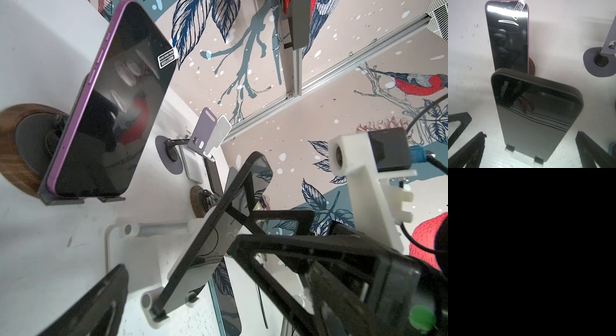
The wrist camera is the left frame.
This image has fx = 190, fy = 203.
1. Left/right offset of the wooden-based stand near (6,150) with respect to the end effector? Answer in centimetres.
left by 15.6 cm
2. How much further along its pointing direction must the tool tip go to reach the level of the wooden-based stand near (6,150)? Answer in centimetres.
6.7 cm
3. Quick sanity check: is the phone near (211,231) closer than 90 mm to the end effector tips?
yes
